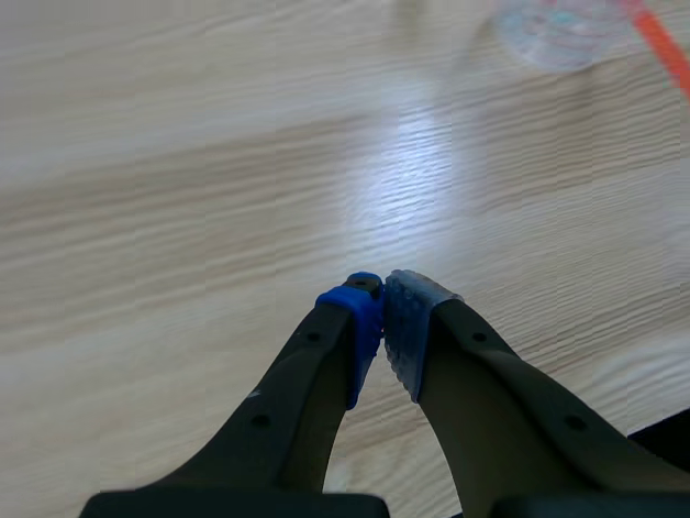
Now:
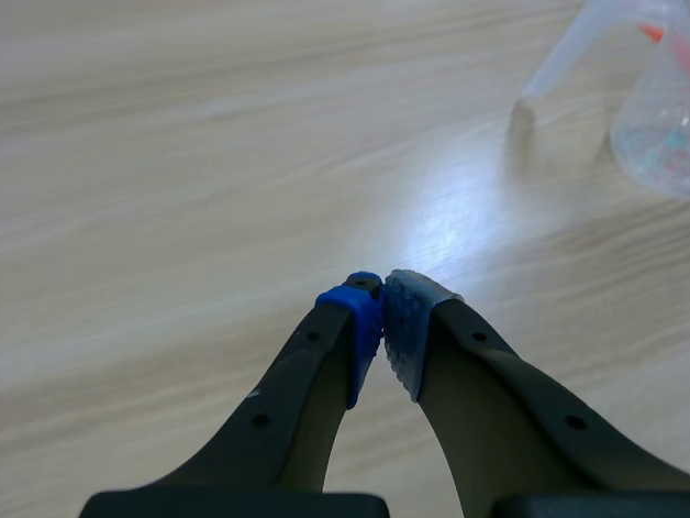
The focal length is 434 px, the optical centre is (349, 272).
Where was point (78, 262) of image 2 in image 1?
out of view
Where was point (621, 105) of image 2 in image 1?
out of view
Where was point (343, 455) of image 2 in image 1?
[189, 304]
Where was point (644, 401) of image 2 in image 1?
[477, 257]
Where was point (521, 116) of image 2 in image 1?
out of view
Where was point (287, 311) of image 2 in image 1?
[143, 180]
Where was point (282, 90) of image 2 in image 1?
out of view
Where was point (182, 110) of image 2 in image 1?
out of view
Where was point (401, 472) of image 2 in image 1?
[243, 317]
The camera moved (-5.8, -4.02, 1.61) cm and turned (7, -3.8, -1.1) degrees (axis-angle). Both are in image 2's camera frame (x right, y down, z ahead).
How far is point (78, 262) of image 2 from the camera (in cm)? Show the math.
Same point in image 1: out of view, so can't triangulate
Depth by eye ≈ 21.5 cm
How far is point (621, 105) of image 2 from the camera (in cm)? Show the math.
Same point in image 1: out of view, so can't triangulate
Depth by eye ≈ 29.1 cm
